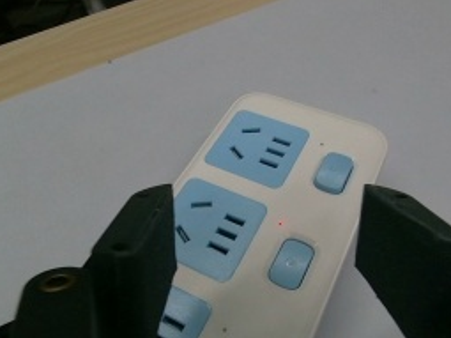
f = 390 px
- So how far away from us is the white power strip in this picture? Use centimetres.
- The depth is 15.2 cm.
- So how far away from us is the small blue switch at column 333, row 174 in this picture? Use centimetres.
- The depth is 14.6 cm.
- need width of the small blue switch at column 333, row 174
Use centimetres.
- My estimate is 1.1 cm.
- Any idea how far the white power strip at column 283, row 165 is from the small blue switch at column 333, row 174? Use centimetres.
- 1.9 cm or so.
